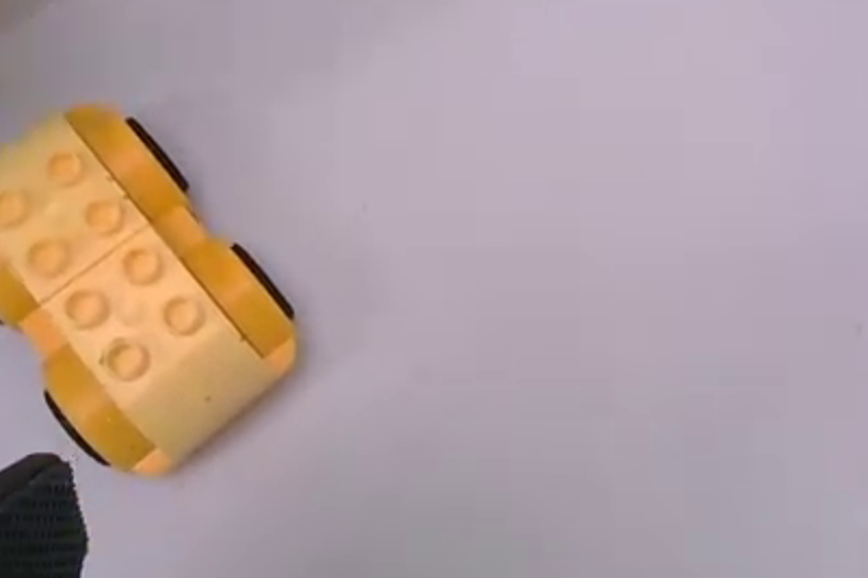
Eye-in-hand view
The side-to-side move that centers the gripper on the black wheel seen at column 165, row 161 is 9.2 cm to the left.
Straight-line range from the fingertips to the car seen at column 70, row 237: 15.1 cm.
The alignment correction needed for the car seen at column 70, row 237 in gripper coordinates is 10.0 cm to the left and 2.8 cm down.
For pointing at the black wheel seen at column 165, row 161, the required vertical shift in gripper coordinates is down.
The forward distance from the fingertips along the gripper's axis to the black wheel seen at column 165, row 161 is 15.2 cm.
